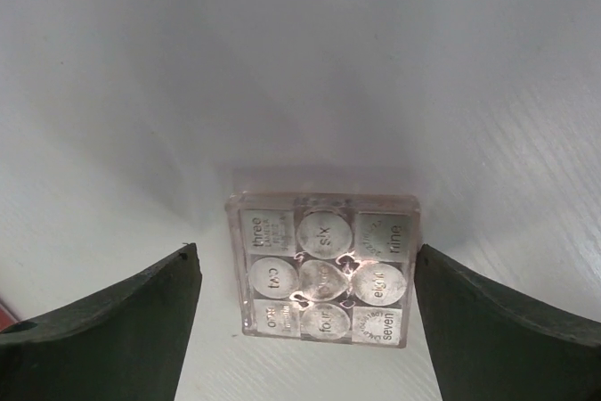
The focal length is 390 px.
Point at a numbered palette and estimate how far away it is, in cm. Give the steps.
Position in the image: (325, 247)
Endpoints: (236, 267), (412, 272)
Size in the image = √((412 - 236)² + (272 - 267)²) = 176 px
Physical size ≈ 7.1 cm
Distance = focal length × physical size / size in the image = 390 × 7.1 / 176 = 15.7 cm
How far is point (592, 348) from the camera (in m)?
0.056
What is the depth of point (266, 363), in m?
0.189
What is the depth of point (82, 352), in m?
0.071
